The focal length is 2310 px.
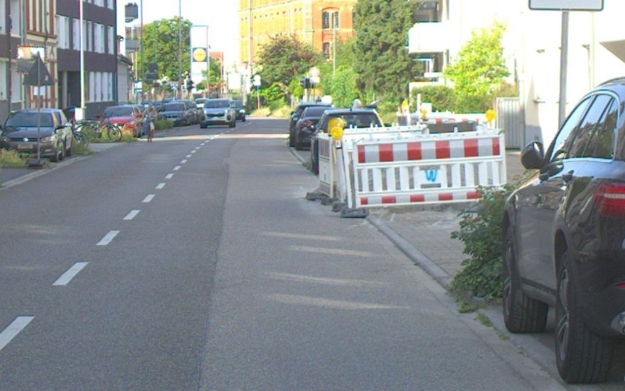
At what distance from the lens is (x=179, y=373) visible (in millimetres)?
12781

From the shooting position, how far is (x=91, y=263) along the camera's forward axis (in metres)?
21.4

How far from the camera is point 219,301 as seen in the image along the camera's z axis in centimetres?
1766

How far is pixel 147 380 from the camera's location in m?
12.5

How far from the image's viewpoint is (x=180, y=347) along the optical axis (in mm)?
14311

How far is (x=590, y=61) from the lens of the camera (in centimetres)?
5397

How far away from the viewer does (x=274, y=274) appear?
2040 centimetres
